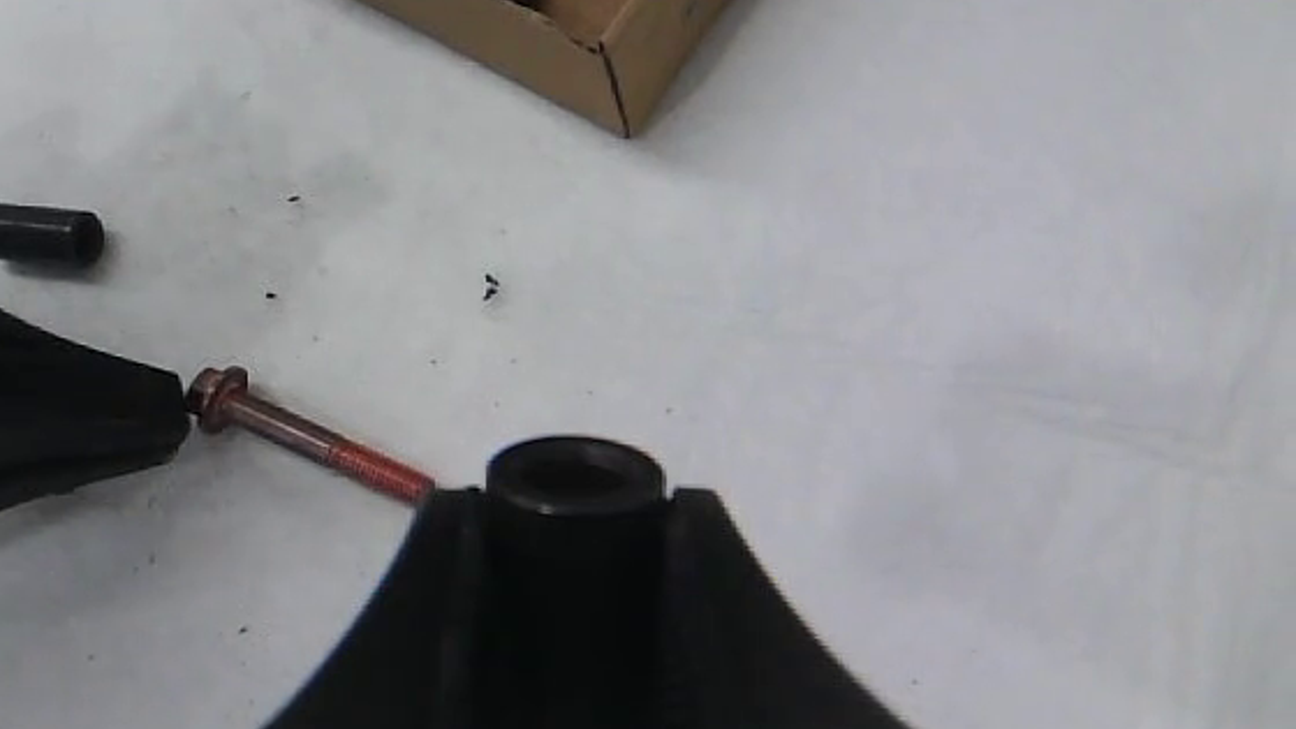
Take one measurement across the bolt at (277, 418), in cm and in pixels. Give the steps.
True size ≈ 7.0 cm
Edge pixels: (190, 387), (412, 467)
Size in pixels = √((412 - 190)² + (467 - 387)²) = 236 px
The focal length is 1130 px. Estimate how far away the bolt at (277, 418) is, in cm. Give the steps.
Distance from the camera = focal length · true size / size in pixels = 1130 · 7.0 / 236 = 33.5 cm
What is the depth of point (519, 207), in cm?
34.1
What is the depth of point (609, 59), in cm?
29.8
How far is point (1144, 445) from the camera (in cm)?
28.9
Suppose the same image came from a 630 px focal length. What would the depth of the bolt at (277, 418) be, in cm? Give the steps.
Distance from the camera = focal length · true size / size in pixels = 630 · 7.0 / 236 = 18.7 cm
